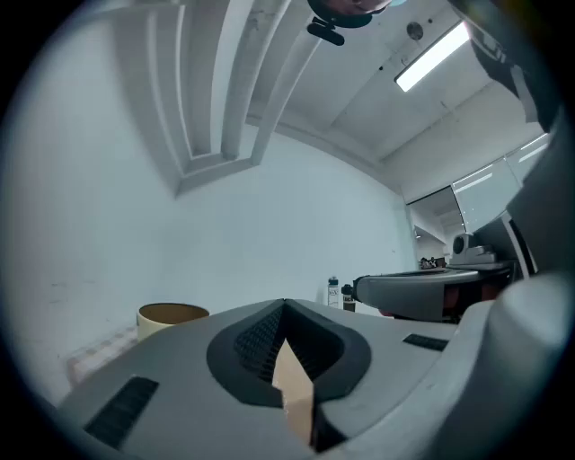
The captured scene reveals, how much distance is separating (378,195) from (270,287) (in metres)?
1.99

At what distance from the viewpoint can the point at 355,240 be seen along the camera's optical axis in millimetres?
1288

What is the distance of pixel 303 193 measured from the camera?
46.20 inches

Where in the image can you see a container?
[171, 314]

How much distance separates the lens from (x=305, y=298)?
0.91 m

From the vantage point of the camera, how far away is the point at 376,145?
2344 mm

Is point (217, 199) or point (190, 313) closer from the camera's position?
point (190, 313)

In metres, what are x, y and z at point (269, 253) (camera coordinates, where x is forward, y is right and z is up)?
(0.899, -0.129, -0.167)

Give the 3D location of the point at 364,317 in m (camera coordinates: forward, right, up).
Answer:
(0.067, 0.046, -0.053)

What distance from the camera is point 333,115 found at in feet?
5.58

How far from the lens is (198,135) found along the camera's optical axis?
75.6 cm

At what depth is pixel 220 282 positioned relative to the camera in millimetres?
727

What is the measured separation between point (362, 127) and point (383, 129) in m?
0.45

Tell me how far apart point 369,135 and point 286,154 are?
217.8cm

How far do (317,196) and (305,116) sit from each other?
1595 mm

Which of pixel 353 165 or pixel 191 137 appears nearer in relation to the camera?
pixel 191 137

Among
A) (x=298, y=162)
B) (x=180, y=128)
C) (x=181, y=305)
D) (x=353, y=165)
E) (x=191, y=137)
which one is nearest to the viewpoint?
(x=181, y=305)

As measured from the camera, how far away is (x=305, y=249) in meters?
1.02
